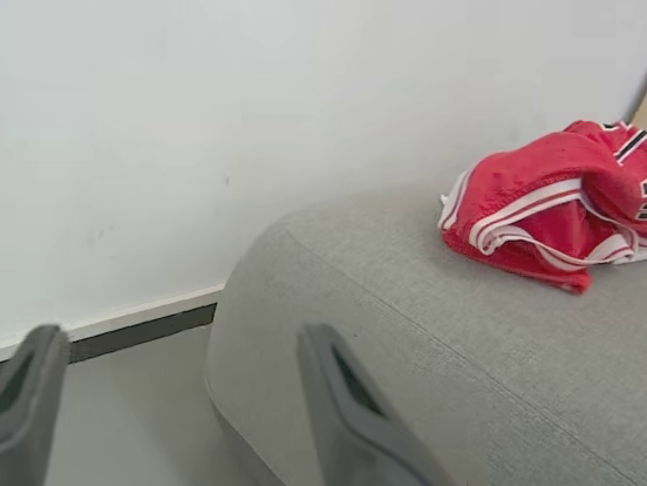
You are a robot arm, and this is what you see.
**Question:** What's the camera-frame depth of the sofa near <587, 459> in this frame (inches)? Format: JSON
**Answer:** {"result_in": 16.0}

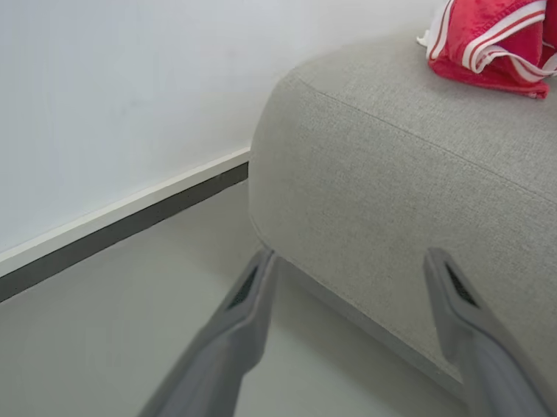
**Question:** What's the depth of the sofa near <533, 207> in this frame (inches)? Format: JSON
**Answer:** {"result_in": 10.2}

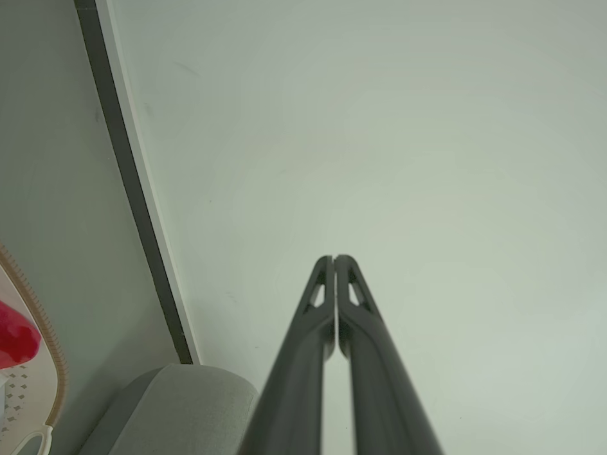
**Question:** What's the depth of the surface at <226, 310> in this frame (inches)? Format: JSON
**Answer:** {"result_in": 35.9}

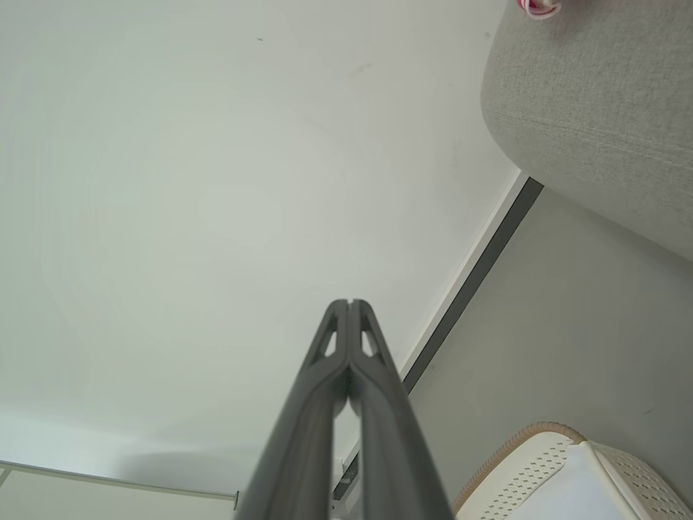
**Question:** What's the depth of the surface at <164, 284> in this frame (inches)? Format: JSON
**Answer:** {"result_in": 29.5}

